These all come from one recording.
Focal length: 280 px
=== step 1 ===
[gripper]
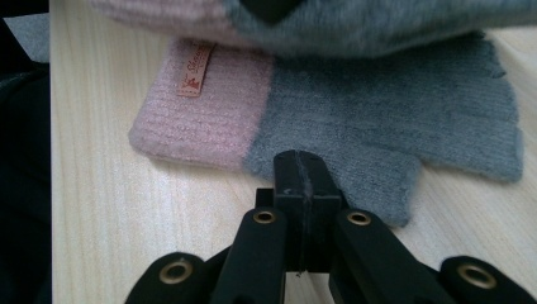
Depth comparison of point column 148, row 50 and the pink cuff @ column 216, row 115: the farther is point column 148, row 50.
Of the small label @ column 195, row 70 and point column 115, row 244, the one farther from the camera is the small label @ column 195, row 70.
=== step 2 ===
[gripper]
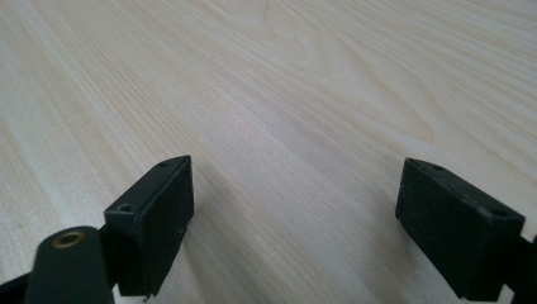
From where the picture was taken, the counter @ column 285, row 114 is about 12.5cm away.
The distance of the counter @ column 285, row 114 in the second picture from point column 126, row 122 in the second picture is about 7.2cm.
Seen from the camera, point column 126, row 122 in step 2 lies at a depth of 12.3cm.
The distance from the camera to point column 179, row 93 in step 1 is 13.2cm.
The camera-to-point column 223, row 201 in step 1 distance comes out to 11.6cm.
